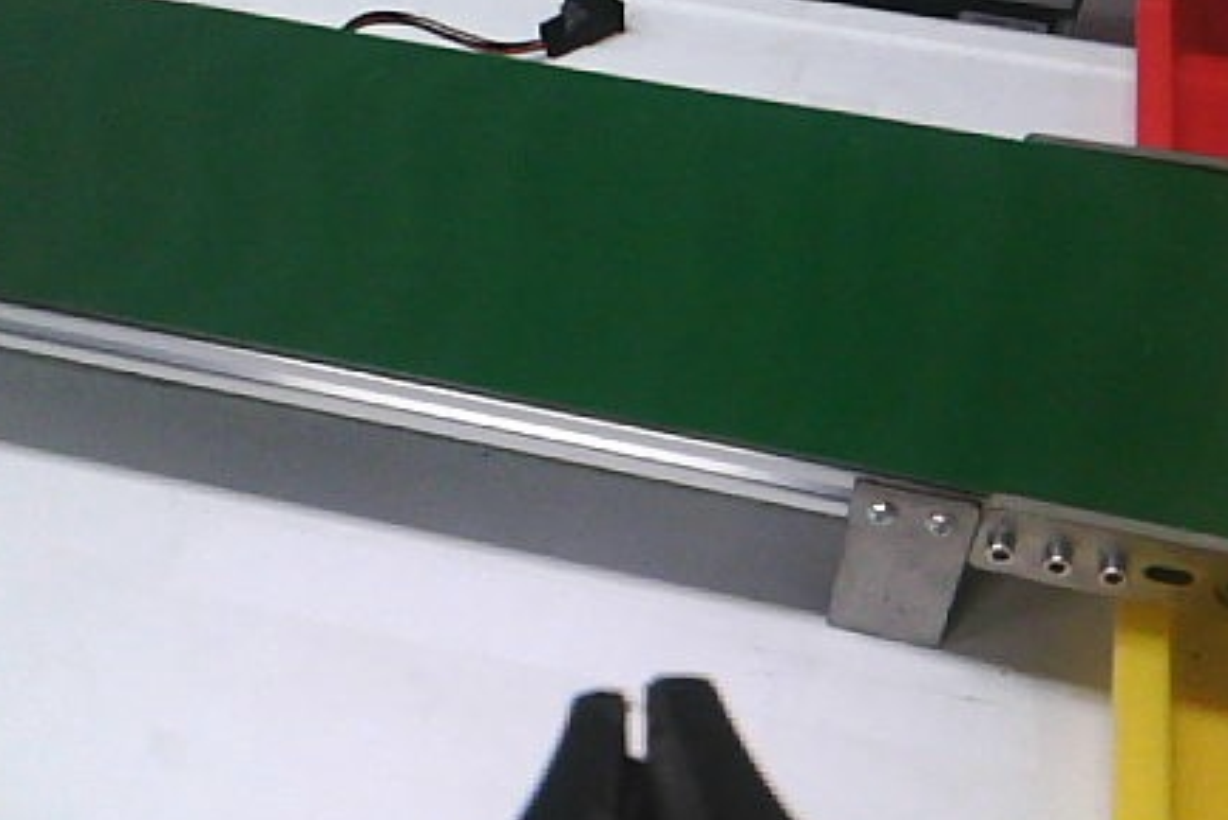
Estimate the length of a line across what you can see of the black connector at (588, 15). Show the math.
True size ~ 3.8 cm
Opposite edges: (542, 36), (620, 2)
Apparent size = sqrt((620 - 542)**2 + (36 - 2)**2) = 85 px
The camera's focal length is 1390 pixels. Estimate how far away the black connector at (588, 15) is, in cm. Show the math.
Distance from the camera = focal length * true size / apparent size = 1390 * 3.8 / 85 = 62.1 cm
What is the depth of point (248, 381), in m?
0.399
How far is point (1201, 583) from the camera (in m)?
0.358
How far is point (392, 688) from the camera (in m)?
0.402
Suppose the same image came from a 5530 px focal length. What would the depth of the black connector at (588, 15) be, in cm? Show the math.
Distance from the camera = focal length * true size / apparent size = 5530 * 3.8 / 85 = 247.2 cm
